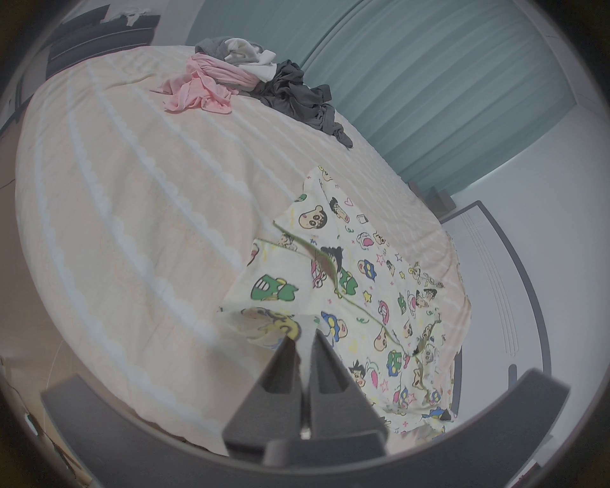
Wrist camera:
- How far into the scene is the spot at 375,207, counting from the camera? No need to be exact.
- Measured from the camera, the spot at 375,207 is 0.48 m away.
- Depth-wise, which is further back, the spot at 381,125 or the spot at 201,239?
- Of the pair the spot at 381,125 and the spot at 201,239, the one farther out is the spot at 381,125.
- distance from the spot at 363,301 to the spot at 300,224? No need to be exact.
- The vector from the spot at 363,301 to the spot at 300,224 has a length of 0.16 m.
